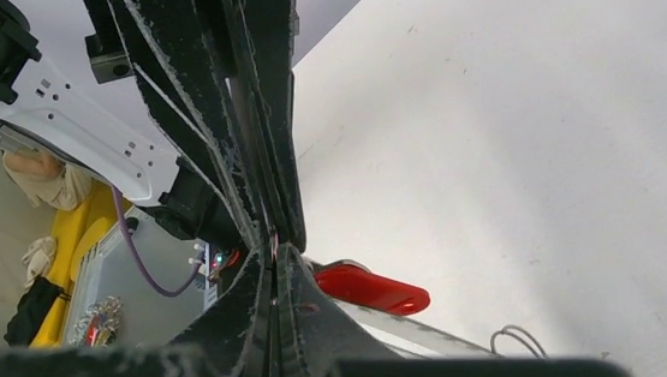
camera-nearest of the spot at pixel x=257, y=311 and the spot at pixel x=522, y=187	The spot at pixel x=257, y=311.
the spot at pixel x=357, y=93 distance from viewpoint	660 mm.
estimated depth of the spot at pixel x=267, y=3	141 mm.
closer to viewer the spot at pixel x=557, y=51 vs the spot at pixel x=173, y=243	The spot at pixel x=557, y=51.
the spot at pixel x=636, y=103 camera depth	397 mm.
d(the spot at pixel x=173, y=243, the spot at pixel x=557, y=51)	608 mm.
real distance the spot at pixel x=357, y=93 to the spot at pixel x=257, y=311	586 mm.
the spot at pixel x=636, y=103 / the spot at pixel x=522, y=187 distance	97 mm.
